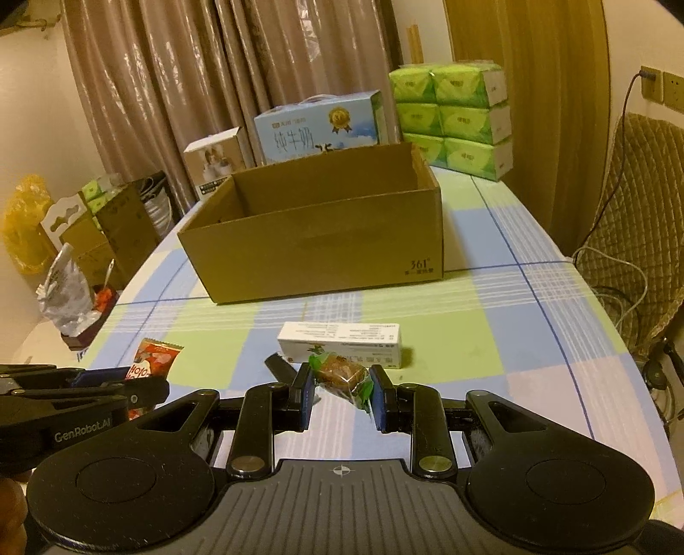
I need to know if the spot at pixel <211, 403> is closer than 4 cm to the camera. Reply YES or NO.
NO
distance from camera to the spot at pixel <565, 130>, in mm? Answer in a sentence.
The depth of the spot at pixel <565, 130> is 628 mm.
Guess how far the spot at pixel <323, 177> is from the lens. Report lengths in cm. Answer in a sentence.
In this image, the depth of the spot at pixel <323, 177> is roughly 52.7 cm.
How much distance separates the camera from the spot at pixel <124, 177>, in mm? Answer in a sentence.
Looking through the camera, the spot at pixel <124, 177> is about 1589 mm away.
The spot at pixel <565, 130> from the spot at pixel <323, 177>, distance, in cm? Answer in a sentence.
The Euclidean distance from the spot at pixel <565, 130> to the spot at pixel <323, 177> measures 69.9 cm.
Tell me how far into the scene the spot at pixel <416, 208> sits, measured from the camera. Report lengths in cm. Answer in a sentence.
The spot at pixel <416, 208> has a depth from the camera of 33.6 cm.
